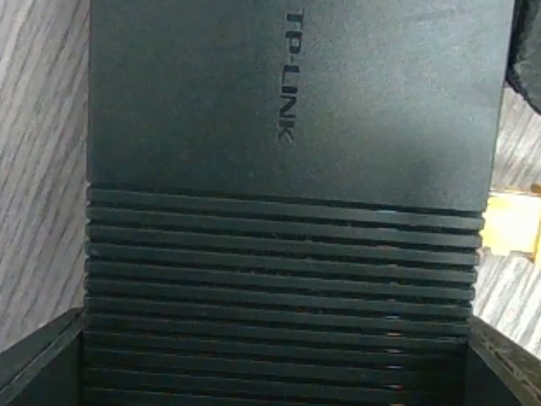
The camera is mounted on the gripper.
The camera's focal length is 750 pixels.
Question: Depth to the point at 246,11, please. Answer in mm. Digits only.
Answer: 114

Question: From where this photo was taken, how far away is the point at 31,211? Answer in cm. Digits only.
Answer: 14.5

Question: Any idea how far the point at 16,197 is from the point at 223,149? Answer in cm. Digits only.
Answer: 5.0

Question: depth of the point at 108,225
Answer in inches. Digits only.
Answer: 4.8

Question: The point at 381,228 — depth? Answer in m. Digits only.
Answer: 0.120

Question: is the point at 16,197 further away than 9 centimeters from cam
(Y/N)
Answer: Y

